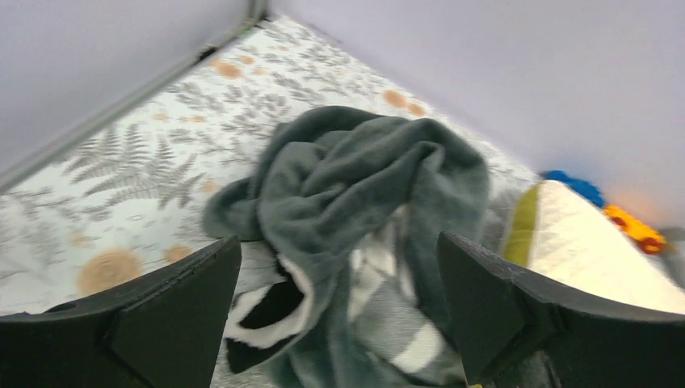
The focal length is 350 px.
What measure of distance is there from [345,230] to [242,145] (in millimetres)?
183

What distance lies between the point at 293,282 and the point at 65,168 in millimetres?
250

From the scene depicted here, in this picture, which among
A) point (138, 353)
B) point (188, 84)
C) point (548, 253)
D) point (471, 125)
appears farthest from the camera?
point (471, 125)

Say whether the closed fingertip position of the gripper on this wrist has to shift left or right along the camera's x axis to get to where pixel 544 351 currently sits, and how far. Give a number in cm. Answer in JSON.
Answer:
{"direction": "right", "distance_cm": 4.5}

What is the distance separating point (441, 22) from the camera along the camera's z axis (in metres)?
0.506

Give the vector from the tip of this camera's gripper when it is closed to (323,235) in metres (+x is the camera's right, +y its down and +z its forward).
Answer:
(-0.012, 0.019, 0.152)

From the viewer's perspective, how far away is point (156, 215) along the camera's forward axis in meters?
0.338

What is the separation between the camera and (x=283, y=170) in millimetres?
332

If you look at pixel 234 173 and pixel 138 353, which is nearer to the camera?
pixel 138 353

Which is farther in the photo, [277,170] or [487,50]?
[487,50]

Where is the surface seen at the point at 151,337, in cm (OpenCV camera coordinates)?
(-4.4, 3.4, 8.1)

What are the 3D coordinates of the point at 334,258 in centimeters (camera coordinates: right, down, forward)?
(-0.5, 5.5, 29.0)

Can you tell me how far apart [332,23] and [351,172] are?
1.171 feet

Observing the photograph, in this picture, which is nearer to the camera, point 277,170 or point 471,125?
point 277,170

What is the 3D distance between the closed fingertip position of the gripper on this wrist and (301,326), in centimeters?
13.4

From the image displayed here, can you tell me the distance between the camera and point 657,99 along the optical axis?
457 mm

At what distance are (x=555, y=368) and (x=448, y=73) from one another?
21.59 inches

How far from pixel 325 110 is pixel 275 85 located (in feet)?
0.426

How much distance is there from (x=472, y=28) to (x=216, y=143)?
0.387m

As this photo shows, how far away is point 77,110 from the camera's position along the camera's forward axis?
1.249ft

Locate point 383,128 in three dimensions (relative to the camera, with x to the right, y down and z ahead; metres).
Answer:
(0.044, -0.066, 0.360)

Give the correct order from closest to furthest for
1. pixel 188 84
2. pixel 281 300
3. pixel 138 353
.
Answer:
pixel 138 353
pixel 281 300
pixel 188 84

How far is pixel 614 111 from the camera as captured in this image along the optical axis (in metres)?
0.487

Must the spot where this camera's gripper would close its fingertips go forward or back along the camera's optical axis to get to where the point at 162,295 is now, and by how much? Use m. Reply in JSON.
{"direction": "back", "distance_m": 0.064}

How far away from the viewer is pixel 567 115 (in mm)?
517

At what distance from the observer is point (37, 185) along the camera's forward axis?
1.040 ft

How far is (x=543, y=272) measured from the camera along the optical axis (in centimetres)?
34.1
